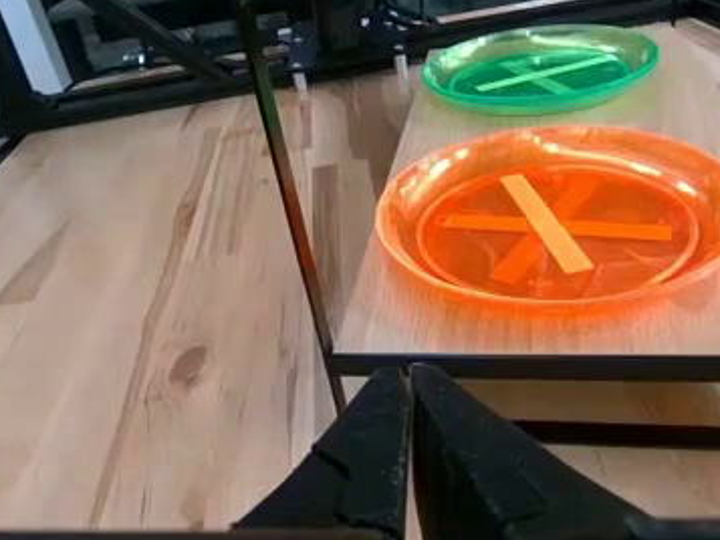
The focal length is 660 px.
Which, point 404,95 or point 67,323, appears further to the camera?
point 404,95

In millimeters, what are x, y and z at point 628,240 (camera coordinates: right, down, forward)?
(109, -12, 268)

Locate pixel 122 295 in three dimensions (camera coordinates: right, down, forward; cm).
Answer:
(-15.1, 1.6, 40.9)

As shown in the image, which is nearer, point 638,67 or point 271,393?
point 271,393

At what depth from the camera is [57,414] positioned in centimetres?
32.5

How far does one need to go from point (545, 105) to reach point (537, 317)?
7.84 inches

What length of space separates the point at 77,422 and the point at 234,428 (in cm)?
8.4

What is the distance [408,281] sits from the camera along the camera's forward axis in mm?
265

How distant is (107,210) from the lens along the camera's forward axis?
522mm

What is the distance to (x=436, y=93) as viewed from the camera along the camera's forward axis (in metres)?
0.444

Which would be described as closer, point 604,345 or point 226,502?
point 604,345

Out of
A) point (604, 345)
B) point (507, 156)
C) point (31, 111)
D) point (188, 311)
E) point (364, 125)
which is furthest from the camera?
point (31, 111)

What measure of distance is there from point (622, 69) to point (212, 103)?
1.456 feet

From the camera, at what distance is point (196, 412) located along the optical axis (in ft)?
1.021

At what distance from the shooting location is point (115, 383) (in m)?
0.338

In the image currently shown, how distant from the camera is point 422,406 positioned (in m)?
0.087

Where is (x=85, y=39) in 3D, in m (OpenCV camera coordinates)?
(-0.359, -0.302, 0.848)

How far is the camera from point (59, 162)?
63.7 cm

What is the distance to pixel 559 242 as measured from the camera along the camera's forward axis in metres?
0.271

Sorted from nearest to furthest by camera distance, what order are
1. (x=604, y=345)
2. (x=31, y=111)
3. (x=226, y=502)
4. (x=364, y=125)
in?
(x=604, y=345)
(x=226, y=502)
(x=364, y=125)
(x=31, y=111)

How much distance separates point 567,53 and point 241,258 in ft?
0.881

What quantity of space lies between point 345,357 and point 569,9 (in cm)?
65.8

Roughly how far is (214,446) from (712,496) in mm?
200
